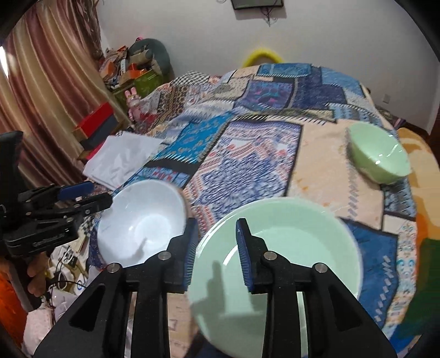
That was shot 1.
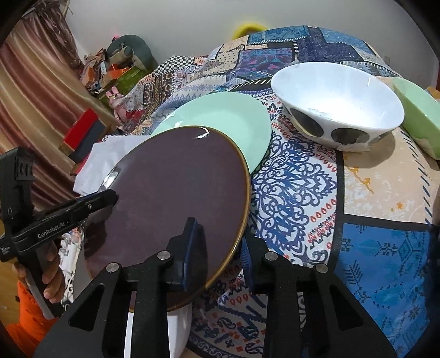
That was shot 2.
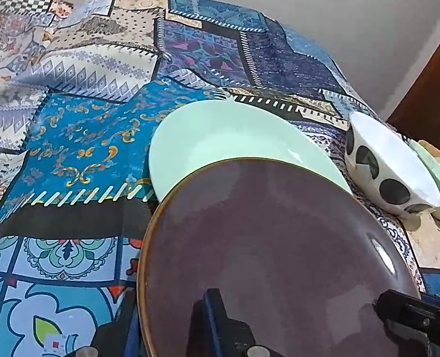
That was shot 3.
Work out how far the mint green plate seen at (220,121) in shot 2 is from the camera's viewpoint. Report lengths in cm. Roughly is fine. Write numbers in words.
Twenty-two centimetres.

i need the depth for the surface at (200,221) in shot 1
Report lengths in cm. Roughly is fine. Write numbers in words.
Twenty-four centimetres.

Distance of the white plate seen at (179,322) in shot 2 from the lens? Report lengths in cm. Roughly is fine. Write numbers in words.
Ten centimetres.

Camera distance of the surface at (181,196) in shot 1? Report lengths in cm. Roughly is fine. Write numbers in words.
Twenty-two centimetres.

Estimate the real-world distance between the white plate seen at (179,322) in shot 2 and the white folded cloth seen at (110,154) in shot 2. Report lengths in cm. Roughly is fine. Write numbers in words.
Sixty-five centimetres.

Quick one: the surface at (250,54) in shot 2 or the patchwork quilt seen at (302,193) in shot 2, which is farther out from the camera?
The surface at (250,54) in shot 2.

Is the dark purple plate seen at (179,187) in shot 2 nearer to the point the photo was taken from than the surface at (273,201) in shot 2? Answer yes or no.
No.

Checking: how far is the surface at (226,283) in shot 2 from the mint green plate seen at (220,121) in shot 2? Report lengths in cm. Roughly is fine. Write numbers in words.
Nineteen centimetres.

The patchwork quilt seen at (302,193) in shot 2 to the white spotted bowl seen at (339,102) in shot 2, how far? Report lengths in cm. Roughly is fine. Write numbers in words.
Fourteen centimetres.

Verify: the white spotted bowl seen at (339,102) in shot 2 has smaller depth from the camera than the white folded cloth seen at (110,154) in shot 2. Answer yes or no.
Yes.

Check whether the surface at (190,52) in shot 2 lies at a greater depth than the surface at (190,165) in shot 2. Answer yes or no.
Yes.

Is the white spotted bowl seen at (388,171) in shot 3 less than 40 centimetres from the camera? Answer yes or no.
Yes.

